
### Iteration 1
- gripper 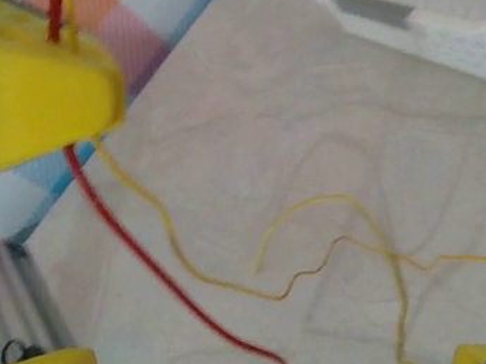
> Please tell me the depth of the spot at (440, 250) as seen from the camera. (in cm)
37.4
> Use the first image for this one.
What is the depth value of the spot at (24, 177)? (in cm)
74.8

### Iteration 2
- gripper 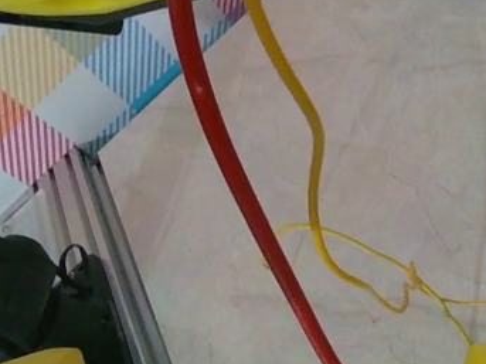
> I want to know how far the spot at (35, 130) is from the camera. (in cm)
71.6
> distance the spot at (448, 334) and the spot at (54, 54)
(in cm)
54.5
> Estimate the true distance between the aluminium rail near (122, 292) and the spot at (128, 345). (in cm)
5.7

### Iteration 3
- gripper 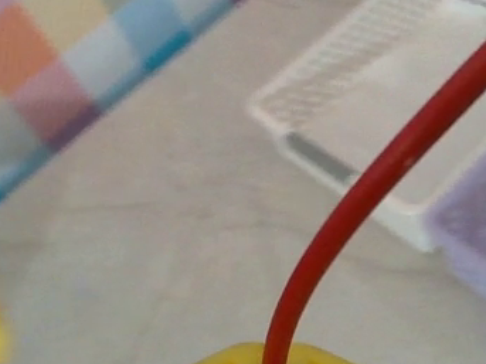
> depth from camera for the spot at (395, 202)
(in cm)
40.8
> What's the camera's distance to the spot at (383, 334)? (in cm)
43.8
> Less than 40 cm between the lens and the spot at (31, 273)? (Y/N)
N.

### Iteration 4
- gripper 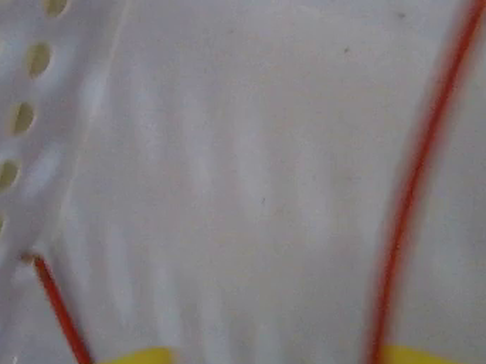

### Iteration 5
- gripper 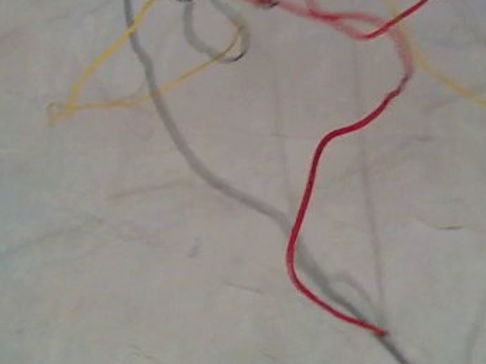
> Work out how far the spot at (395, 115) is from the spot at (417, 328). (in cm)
12.1
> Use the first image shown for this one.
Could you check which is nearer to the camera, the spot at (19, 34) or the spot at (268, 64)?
spot at (19, 34)

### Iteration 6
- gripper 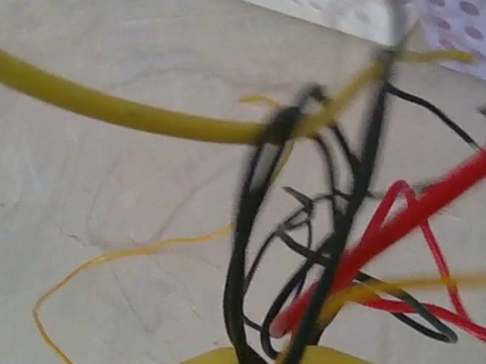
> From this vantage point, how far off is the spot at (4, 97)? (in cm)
41.3
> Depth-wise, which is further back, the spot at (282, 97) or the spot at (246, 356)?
spot at (282, 97)
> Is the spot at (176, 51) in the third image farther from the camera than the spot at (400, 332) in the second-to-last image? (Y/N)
Y.
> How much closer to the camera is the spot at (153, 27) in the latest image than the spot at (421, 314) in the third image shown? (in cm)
6.2
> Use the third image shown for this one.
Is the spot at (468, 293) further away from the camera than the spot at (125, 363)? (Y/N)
N.
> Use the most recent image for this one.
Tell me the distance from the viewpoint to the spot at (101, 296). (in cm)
28.9
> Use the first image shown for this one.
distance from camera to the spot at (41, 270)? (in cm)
67.0
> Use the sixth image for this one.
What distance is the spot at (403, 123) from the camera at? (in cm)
25.9
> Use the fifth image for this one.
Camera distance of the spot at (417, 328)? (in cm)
27.6
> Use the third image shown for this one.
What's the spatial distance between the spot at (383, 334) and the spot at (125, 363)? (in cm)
22.9
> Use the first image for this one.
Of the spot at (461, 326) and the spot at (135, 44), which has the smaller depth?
spot at (461, 326)
